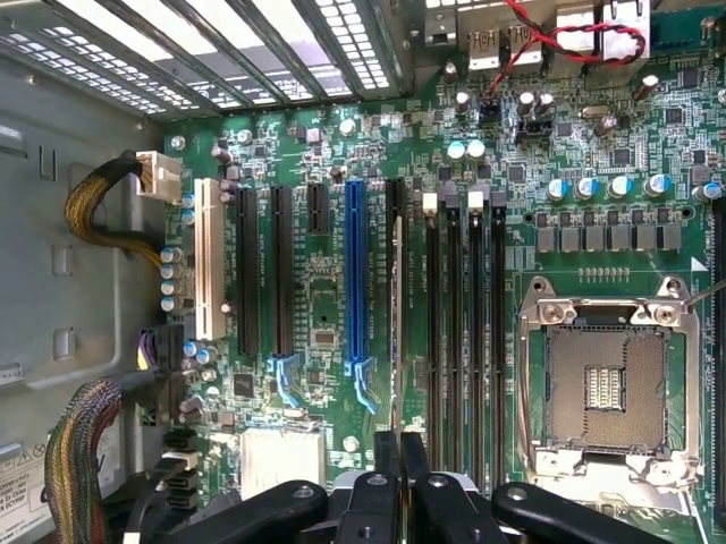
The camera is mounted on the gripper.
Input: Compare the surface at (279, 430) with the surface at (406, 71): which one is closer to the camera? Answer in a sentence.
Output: Measured from the camera, the closer of the surface at (279, 430) and the surface at (406, 71) is the surface at (406, 71).
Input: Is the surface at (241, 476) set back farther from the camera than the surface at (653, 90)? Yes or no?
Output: yes
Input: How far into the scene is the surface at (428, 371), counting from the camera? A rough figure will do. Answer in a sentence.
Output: In this image, the depth of the surface at (428, 371) is roughly 223 mm.
